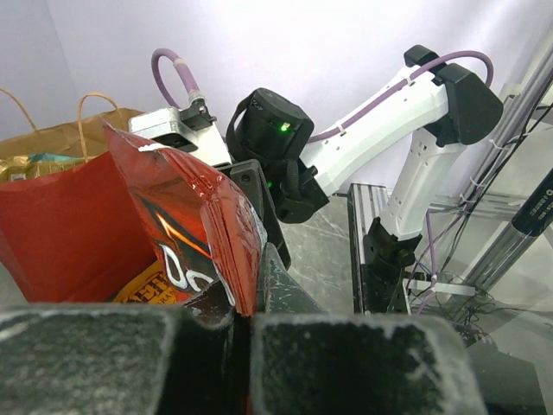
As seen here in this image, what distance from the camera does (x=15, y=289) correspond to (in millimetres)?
617

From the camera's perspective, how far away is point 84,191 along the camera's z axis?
0.47m

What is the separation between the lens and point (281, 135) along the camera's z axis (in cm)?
33.5

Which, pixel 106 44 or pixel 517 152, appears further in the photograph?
pixel 517 152

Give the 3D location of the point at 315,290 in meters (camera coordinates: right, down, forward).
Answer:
(0.011, 0.022, 0.090)

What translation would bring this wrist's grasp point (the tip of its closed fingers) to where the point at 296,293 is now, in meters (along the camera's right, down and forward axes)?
(0.004, 0.004, -0.059)

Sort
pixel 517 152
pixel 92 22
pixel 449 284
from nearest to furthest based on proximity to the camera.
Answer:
pixel 92 22
pixel 517 152
pixel 449 284

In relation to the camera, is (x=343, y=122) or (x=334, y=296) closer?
(x=334, y=296)

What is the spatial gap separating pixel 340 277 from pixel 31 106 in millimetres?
735

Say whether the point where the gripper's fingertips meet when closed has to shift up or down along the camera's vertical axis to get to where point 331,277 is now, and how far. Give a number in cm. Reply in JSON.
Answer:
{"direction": "down", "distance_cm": 12.0}

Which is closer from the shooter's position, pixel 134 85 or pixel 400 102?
pixel 400 102

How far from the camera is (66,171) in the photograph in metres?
0.44

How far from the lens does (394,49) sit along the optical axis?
681 millimetres

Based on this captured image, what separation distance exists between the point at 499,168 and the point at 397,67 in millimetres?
331

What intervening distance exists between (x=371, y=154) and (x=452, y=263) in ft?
2.22

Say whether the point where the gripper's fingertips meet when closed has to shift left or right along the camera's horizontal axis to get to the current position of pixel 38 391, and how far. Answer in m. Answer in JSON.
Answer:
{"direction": "left", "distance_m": 0.023}

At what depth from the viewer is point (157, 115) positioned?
25.3 centimetres

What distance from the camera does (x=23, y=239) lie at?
1.464 ft

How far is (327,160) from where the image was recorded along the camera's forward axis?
1.304 feet

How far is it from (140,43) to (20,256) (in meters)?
0.50

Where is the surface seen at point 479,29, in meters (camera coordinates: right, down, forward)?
(0.390, -0.345, 0.641)

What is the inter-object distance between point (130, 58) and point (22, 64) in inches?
8.02

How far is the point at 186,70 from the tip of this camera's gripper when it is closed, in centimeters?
19.6

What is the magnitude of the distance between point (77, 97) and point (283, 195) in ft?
2.35

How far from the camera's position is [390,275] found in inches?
25.82

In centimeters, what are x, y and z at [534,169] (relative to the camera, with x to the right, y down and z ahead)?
(62.8, -9.9, 81.2)

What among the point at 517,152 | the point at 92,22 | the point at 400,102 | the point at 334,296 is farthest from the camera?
the point at 517,152
